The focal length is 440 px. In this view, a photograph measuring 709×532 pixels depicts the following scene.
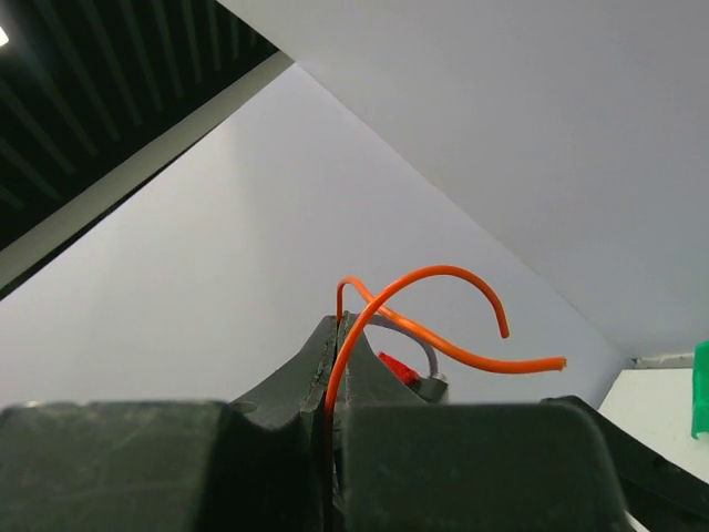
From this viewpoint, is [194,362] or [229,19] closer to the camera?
[194,362]

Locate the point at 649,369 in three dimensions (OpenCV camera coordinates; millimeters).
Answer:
(539, 185, 796)

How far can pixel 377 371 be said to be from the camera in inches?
3.71

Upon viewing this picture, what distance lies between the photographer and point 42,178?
8.867 ft

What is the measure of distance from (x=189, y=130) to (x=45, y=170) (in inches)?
36.82

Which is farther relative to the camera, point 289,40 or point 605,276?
point 289,40

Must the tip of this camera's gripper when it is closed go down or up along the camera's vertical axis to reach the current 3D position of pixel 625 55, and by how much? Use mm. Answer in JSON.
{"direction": "up", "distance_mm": 261}

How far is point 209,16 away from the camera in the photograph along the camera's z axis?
298.7 centimetres

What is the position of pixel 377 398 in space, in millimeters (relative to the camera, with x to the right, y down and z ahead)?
(4, 23, 79)

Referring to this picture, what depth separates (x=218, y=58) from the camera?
3.229 metres

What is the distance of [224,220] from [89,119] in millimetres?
2620

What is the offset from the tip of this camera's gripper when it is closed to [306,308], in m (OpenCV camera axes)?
(-0.085, 0.052, 0.636)

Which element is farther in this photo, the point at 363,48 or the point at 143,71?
the point at 143,71

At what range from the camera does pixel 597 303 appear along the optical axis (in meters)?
0.848

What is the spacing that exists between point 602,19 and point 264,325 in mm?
640

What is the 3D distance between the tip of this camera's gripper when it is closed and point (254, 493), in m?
0.107

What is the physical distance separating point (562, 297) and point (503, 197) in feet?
0.823

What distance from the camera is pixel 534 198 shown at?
75.7 cm

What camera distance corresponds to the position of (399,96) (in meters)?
0.782

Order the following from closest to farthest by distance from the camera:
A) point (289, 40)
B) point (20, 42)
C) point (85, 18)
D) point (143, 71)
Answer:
point (289, 40) < point (20, 42) < point (85, 18) < point (143, 71)

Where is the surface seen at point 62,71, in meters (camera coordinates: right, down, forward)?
(-1.693, -1.137, 2.490)

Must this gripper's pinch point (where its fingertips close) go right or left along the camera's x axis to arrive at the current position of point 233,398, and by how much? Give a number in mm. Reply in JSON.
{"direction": "left", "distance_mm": 202}

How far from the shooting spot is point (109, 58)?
264.4 cm

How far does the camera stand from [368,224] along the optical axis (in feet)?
2.754

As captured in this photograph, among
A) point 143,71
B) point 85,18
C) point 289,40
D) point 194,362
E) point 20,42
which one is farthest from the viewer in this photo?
point 143,71

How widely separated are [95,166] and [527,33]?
3.068 m
